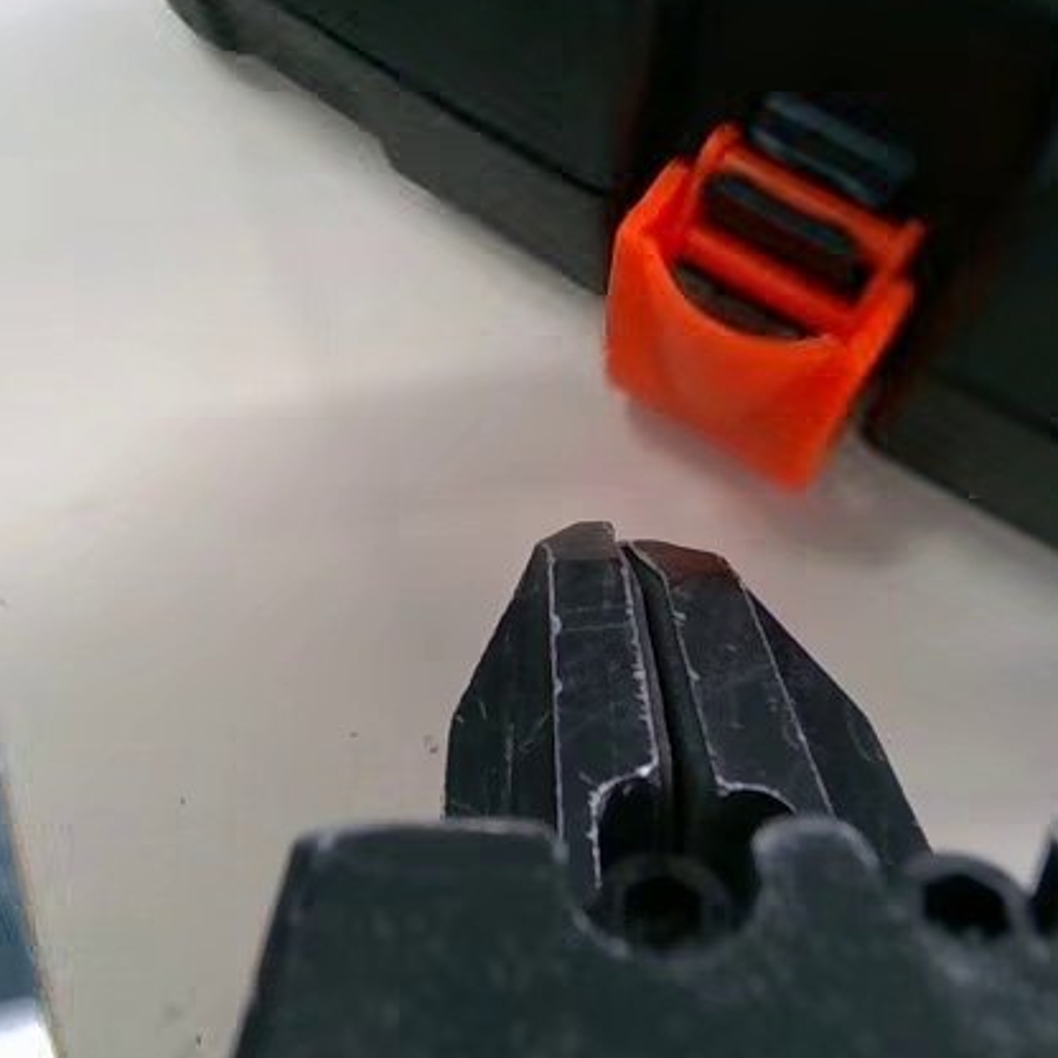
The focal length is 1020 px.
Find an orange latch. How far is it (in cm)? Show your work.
Position in the image: (746, 342)
Edge pixels: (625, 223), (874, 366)
Apparent size = √((874 - 625)² + (366 - 223)²) = 287 px
True size ≈ 2.8 cm
Distance from the camera = focal length × true size / apparent size = 1020 × 2.8 / 287 = 10.0 cm
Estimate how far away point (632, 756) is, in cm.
6.2
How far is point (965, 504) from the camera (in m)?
0.12
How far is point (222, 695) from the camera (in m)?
0.12
